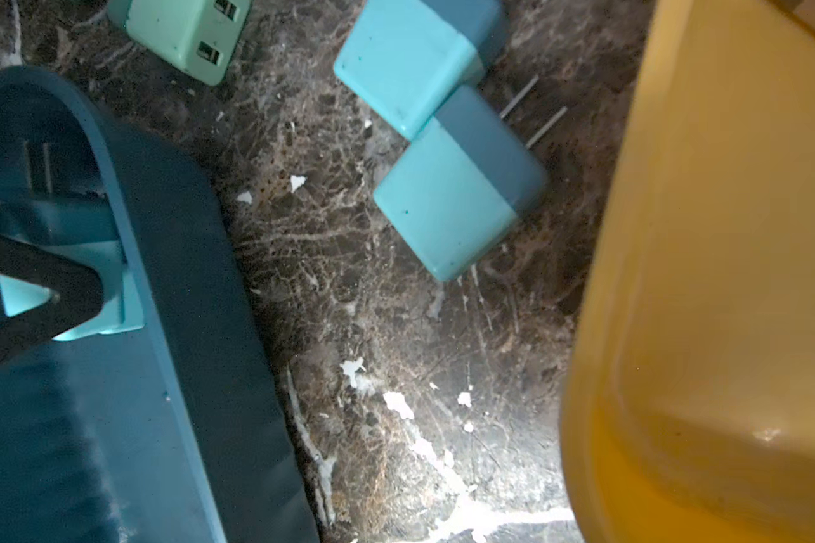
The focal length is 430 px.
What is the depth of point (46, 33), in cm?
23.5
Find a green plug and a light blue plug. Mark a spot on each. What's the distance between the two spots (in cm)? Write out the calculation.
Green plug: at (179, 1), depth ~ 16.8 cm
Light blue plug: at (429, 35), depth ~ 13.4 cm
Difference across the image ~ 10.0 cm
Depth difference = 16.8 - 13.4 = 3.4 cm
Distance = sqrt(difference across the image**2 + depth difference**2) = sqrt(10.0**2 + 3.4**2) = 10.6 cm
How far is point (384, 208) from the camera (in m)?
0.15
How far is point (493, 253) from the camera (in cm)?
16.0
